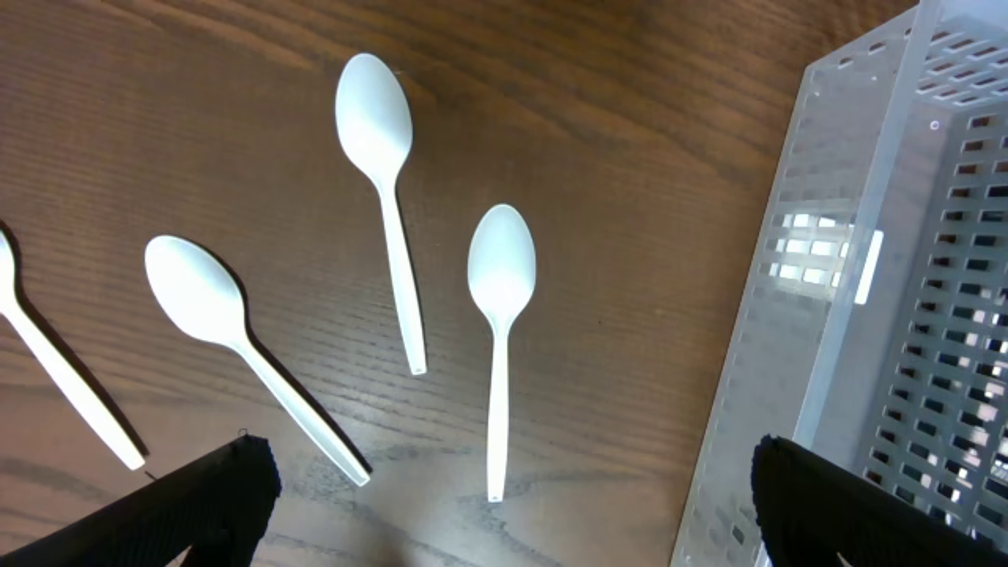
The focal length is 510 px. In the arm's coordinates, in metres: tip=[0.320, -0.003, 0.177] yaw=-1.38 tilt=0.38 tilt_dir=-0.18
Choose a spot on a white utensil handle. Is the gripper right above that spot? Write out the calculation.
White utensil handle: at (79, 392)
Going straight down, the gripper lands at: (456, 310)
Gap right in the picture: about -0.193 m
Gap up in the picture: about -0.042 m
Picture right, in the arm's axes = (cos(yaw), sin(yaw)) = (cos(-1.38), sin(-1.38)) = (0.190, -0.982)
Picture up, in the arm's axes = (-sin(yaw), cos(yaw)) = (0.982, 0.190)
Move = gap right * picture right + gap up * picture up = -0.193 * (0.190, -0.982) + (-0.042) * (0.982, 0.190) = (-0.078, 0.182) m
New position = tip + move = (0.320, -0.003) + (-0.078, 0.182) = (0.242, 0.179) m
Length of the move = sqrt((-0.078)^2 + 0.182^2) = 0.198 m
Lined up (within 0.02 m)? 0.198 >= 0.02, so no
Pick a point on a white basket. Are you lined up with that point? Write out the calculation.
White basket: at (862, 370)
Going straight down, the gripper lands at: (456, 310)
Gap right in the picture: about 0.252 m
Gap up in the picture: about -0.039 m
Picture right, in the arm's axes = (cos(yaw), sin(yaw)) = (cos(-1.38), sin(-1.38)) = (0.190, -0.982)
Picture up, in the arm's axes = (-sin(yaw), cos(yaw)) = (0.982, 0.190)
Move = gap right * picture right + gap up * picture up = 0.252 * (0.190, -0.982) + (-0.039) * (0.982, 0.190) = (0.010, -0.255) m
New position = tip + move = (0.320, -0.003) + (0.010, -0.255) = (0.330, -0.258) m
Length of the move = sqrt(0.010^2 + (-0.255)^2) = 0.255 m
Lined up (within 0.02 m)? 0.255 >= 0.02, so no
